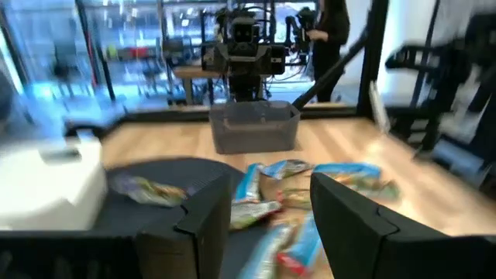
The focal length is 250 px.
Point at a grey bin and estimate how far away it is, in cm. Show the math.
Pixel: (253, 125)
Opposite edges: (211, 129), (296, 124)
Apparent size = √((296 − 211)² + (129 − 124)²) = 85 px
Real size ≈ 18.4 cm
Depth = focal length × real size / apparent size = 250 × 18.4 / 85 = 54.1 cm
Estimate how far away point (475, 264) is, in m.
0.04
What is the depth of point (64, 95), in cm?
445.7
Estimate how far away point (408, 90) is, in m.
3.62
